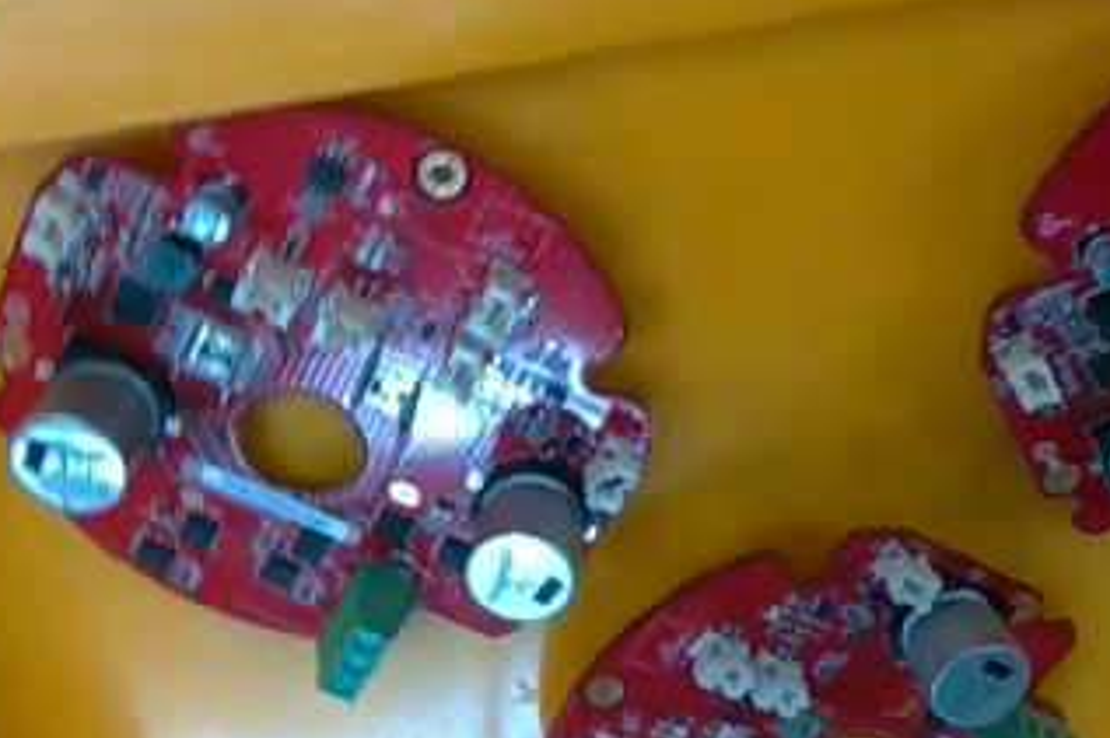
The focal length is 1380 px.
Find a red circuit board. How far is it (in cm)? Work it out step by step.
Pixel: (334, 260)
Edges: (7, 266), (635, 475)
Apparent span = sqrt((635 - 7)^2 + (475 - 266)^2) = 662 px
Real span: about 9.1 cm
Distance from the camera = focal length * real span / apparent span = 1380 * 9.1 / 662 = 19.0 cm
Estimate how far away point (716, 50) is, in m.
0.19
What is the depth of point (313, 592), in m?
0.22
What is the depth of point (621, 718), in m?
0.22
